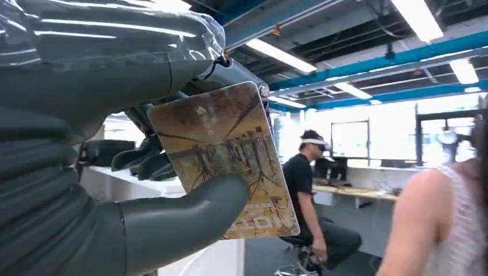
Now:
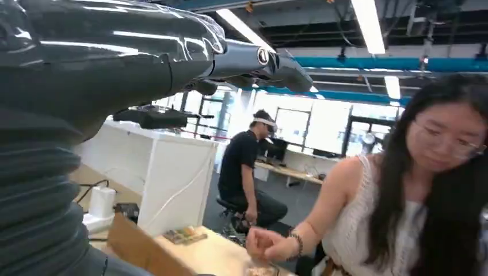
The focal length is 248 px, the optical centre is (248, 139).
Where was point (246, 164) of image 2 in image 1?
[302, 191]
